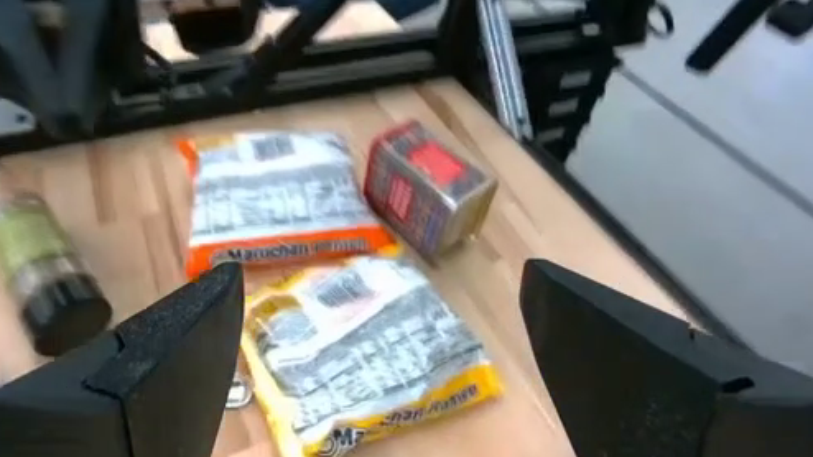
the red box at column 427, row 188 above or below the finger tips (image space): Above
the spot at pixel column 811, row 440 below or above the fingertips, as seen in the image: Below
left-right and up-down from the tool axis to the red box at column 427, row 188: Right: 0.049 metres, down: 0.064 metres
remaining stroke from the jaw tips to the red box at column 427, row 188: 0.235 metres
